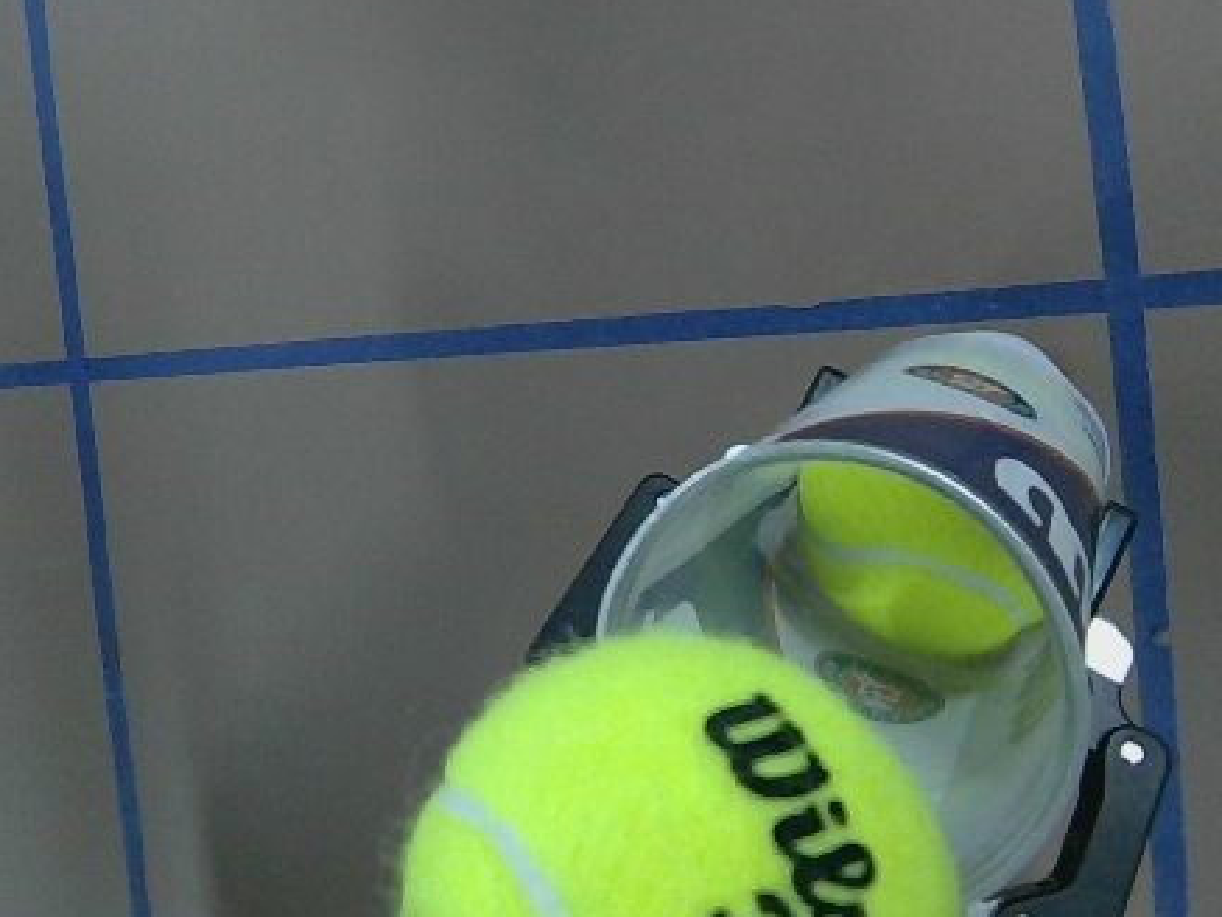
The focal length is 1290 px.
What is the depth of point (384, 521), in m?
0.487
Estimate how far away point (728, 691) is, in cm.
14.2
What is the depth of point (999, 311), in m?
0.395
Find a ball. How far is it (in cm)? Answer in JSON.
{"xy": [669, 800], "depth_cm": 12.9}
